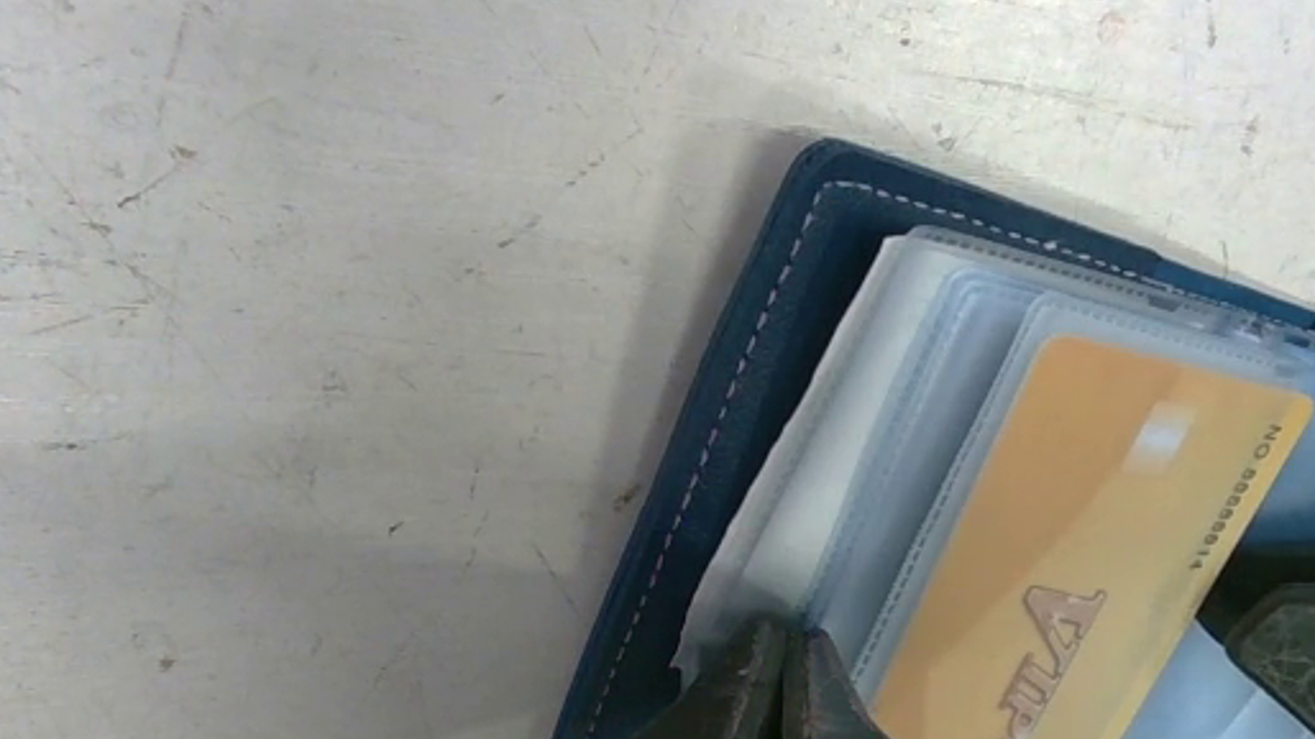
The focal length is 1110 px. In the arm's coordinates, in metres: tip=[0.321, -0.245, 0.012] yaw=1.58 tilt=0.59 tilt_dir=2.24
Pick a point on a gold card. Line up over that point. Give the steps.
Gold card: pixel (1139, 453)
Where the gripper would land: (763, 622)
Gap right in the picture ≈ 0.049 m
Gap up in the picture ≈ 0.022 m
Picture right, in the arm's axes = (cos(yaw), sin(yaw)) = (cos(1.58), sin(1.58)) = (-0.009, 1.000)
Picture up, in the arm's axes = (-sin(yaw), cos(yaw)) = (-1.000, -0.009)
Move = gap right · picture right + gap up · picture up = 0.049 · (-0.009, 1.000) + 0.022 · (-1.000, -0.009) = (-0.022, 0.049) m
Goal = tip + move = (0.321, -0.245) + (-0.022, 0.049) = (0.299, -0.196) m
Length of the move = √((-0.022)² + 0.049²) = 0.054 m
Already lined up (within 0.02 m)? 0.054 ≥ 0.02, so no
